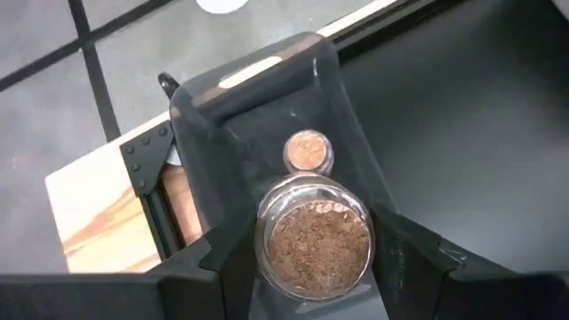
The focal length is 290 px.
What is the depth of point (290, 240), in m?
0.082
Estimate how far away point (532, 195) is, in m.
0.249
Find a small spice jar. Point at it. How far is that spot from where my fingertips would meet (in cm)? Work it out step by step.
Where the fingertips would meet: pixel (313, 212), depth ≈ 11.0 cm
Small spice jar: pixel (315, 238), depth ≈ 8.2 cm
Forward = object depth - fingertip depth = 8.2 - 11.0 = -2.8 cm
Right of the fingertips ≈ -0.2 cm
Down from the fingertips ≈ 0.3 cm
Total distance = sqrt(forward^2 + right^2 + down^2) = sqrt((-2.8)^2 + (-0.2)^2 + 0.3^2) = 2.8 cm
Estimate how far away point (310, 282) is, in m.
0.082
